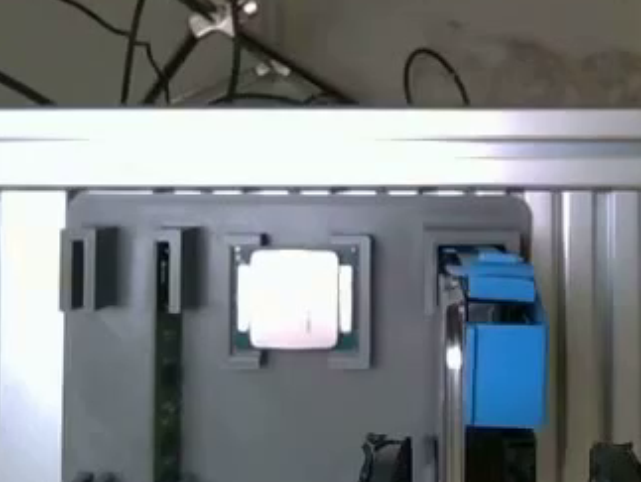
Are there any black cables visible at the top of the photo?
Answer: Yes, there are.
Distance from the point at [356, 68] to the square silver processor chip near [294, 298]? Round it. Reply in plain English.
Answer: Looks like 89 centimeters.
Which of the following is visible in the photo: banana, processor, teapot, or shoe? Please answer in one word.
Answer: Processor
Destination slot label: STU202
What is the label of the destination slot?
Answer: The label of the destination slot is STU202.
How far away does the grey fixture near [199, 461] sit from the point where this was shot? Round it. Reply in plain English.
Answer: Roughly 36 centimeters from the viewpoint.
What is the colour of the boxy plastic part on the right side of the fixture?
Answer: The boxy plastic part is blue.
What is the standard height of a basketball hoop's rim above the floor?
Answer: The rim of a standard basketball hoop is 10 feet, or about 3.05 metres, above the floor.
